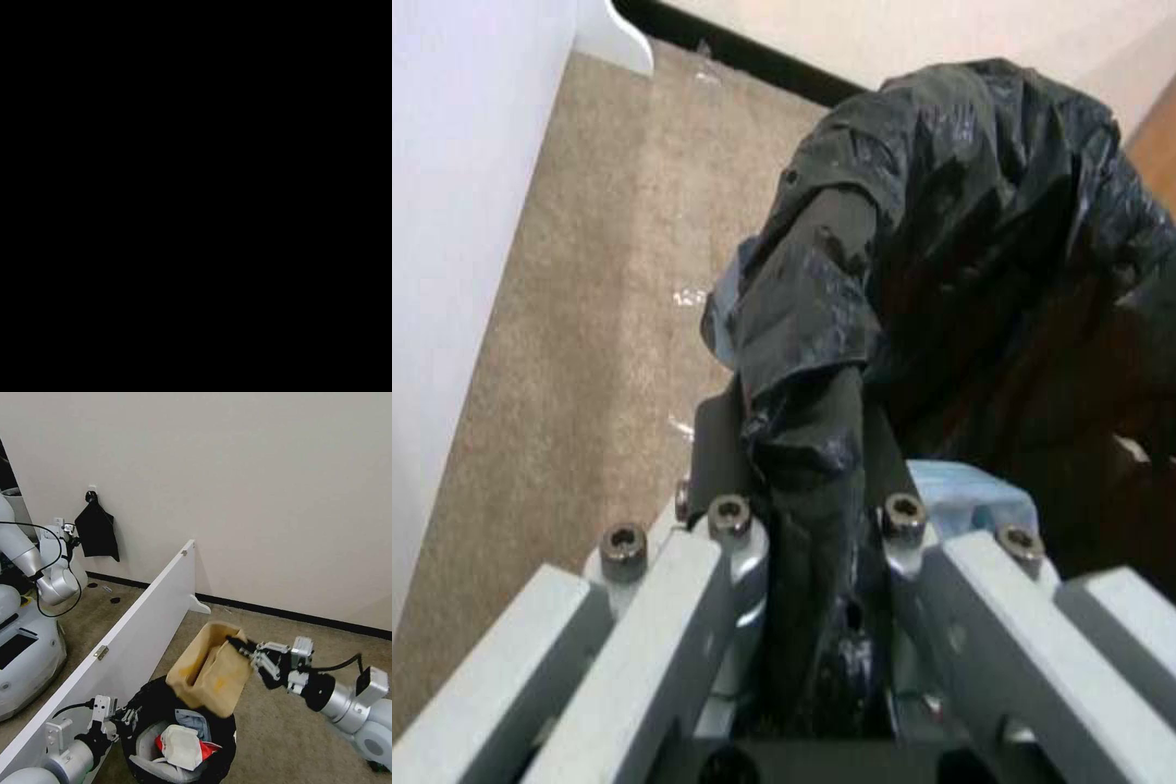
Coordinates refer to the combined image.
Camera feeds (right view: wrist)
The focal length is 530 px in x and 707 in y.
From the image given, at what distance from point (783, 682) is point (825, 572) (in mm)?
17

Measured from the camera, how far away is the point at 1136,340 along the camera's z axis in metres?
0.194

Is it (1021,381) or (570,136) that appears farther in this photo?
(570,136)

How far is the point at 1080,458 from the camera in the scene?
215 millimetres

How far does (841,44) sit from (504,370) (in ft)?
2.536

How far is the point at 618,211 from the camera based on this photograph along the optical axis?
681 mm

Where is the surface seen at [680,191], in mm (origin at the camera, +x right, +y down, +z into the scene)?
(-149, -215, 748)

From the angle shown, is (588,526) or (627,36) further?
(627,36)

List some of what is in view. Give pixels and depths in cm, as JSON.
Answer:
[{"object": "crinkled black bag", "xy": [995, 249], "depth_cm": 17.3}, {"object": "black liner", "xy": [806, 512], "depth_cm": 9.7}]

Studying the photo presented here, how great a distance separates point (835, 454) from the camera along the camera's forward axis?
96mm

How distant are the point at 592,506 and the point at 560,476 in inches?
1.46

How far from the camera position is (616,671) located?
2.60 inches

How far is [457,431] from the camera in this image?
455mm

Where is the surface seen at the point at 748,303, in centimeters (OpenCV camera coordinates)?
(-0.8, -1.5, 11.6)

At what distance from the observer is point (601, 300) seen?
0.596 m

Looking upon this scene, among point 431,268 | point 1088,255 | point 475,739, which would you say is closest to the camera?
point 475,739

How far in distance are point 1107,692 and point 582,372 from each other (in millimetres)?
536

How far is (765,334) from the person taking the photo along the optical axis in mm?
108
